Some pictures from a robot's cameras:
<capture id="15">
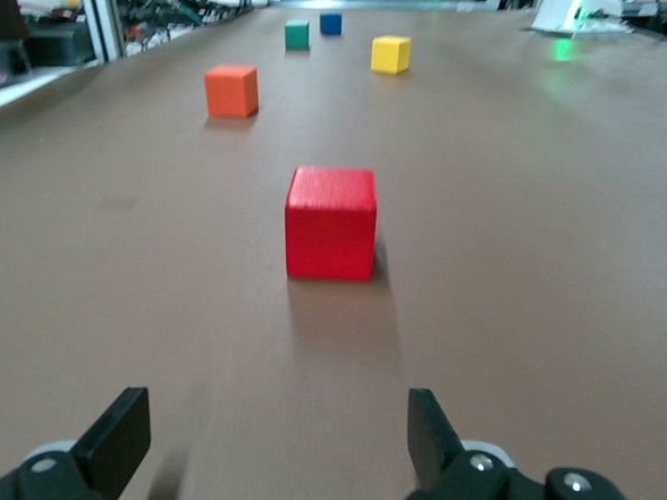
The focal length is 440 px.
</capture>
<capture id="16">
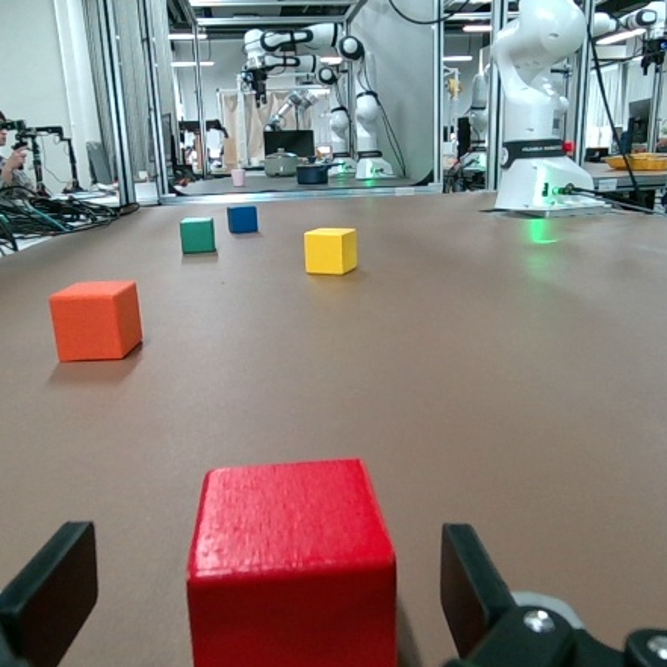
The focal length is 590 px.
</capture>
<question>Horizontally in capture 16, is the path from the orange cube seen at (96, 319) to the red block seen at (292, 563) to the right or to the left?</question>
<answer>right</answer>
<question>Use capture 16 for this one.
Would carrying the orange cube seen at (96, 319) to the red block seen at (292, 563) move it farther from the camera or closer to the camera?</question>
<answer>closer</answer>
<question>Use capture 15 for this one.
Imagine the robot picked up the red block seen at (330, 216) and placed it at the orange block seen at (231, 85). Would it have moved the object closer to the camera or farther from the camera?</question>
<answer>farther</answer>
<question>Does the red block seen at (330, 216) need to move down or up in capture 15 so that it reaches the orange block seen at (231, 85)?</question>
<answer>up</answer>
